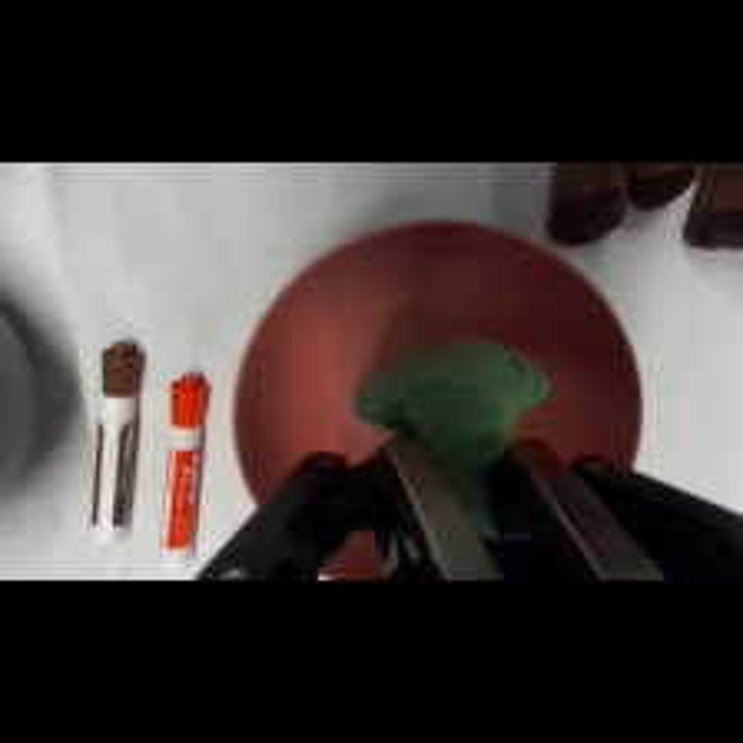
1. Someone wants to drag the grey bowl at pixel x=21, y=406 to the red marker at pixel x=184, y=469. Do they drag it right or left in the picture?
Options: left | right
right
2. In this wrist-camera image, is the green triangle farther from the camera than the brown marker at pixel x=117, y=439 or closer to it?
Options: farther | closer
closer
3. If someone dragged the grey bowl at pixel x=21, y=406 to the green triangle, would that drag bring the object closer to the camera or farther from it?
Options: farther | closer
closer
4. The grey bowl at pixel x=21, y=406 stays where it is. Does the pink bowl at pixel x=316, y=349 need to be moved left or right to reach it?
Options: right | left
left
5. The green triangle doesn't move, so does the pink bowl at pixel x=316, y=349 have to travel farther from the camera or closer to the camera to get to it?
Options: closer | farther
closer
